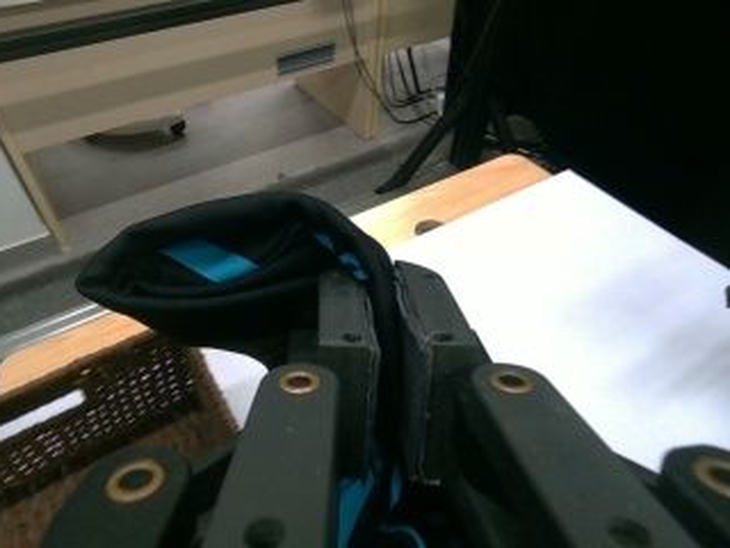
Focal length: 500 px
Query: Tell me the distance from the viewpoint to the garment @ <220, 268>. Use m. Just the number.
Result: 0.124
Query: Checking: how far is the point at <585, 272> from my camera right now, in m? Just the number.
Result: 0.628
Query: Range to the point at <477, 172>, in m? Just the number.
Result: 0.801
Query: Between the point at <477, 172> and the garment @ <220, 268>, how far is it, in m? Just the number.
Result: 0.728
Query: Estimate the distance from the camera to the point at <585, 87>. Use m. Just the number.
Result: 1.501
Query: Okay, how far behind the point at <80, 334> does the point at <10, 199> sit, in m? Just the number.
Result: 0.727
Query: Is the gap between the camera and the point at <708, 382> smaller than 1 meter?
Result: yes
